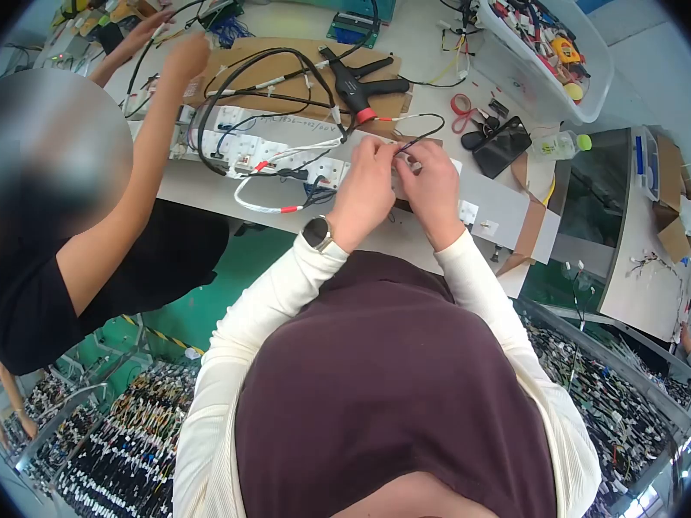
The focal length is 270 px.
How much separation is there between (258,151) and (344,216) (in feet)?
0.626

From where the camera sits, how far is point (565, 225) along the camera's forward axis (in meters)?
1.351

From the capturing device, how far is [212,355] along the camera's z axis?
11.47 inches

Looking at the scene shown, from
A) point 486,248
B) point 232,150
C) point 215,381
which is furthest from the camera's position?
point 486,248

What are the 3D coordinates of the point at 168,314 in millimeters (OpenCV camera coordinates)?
(-1187, 362, 1465)

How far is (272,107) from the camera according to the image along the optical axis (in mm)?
444

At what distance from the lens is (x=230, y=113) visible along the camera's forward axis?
0.350 metres

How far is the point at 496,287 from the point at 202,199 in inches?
22.90

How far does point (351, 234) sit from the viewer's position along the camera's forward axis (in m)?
0.308

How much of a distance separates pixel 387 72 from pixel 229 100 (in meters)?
0.311

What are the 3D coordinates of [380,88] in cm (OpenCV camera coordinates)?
(6.7, -33.0, 43.3)

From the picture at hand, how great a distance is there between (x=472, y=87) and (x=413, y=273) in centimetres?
43.6

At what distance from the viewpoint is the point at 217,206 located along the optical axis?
50.7cm

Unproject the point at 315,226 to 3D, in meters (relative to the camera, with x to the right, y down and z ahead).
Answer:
(-0.035, -0.037, 0.307)

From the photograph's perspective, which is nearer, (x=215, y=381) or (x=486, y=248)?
(x=215, y=381)

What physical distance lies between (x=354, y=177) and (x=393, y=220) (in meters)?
0.205

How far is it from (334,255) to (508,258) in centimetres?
37.7

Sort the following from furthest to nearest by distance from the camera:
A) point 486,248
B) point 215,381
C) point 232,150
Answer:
point 486,248
point 232,150
point 215,381

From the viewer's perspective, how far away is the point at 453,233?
12.81 inches

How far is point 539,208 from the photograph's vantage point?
0.425 meters

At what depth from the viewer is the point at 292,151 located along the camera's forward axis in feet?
1.151

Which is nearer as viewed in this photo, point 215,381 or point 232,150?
point 215,381
